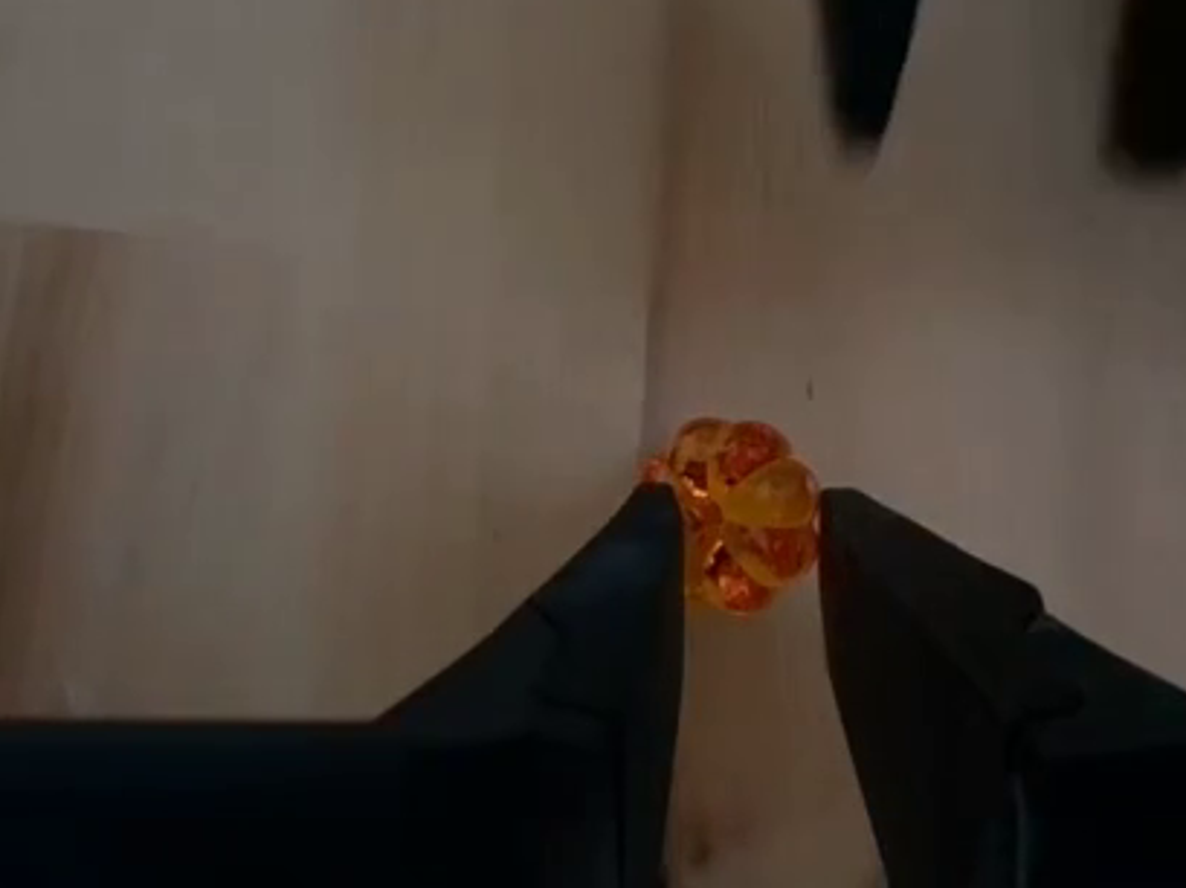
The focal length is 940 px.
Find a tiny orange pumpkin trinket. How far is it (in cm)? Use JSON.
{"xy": [732, 509], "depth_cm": 11.1}
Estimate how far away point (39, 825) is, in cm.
3.5
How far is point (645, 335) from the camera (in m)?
0.134
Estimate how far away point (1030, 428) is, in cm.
14.4
